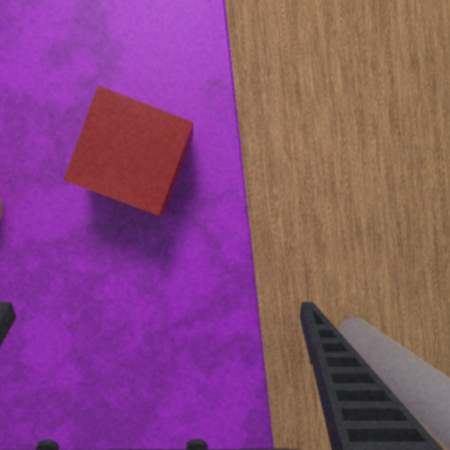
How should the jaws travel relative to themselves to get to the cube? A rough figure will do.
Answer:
Left by 1 in, then up by 1 in, then forward by 4 in.
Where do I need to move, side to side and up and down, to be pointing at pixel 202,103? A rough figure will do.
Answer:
Right by 0 in, then up by 1 in.
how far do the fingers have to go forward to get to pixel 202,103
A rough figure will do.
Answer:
7 in.
